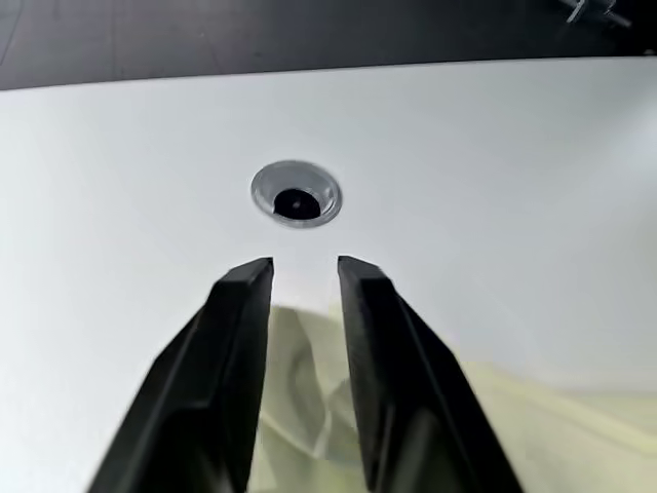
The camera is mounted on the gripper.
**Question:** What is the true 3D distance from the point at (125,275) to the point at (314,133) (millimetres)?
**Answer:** Around 164 mm.

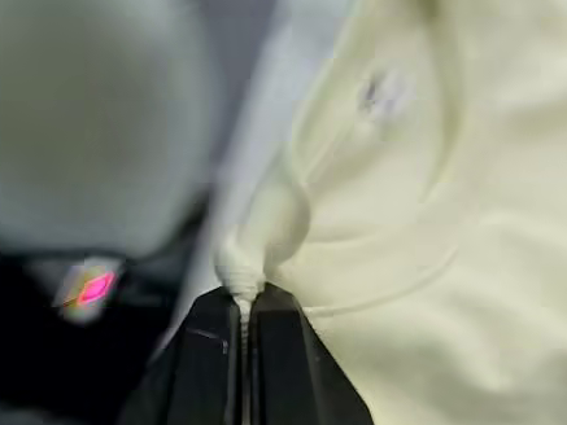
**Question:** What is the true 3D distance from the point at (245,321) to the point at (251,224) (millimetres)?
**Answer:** Around 24 mm.

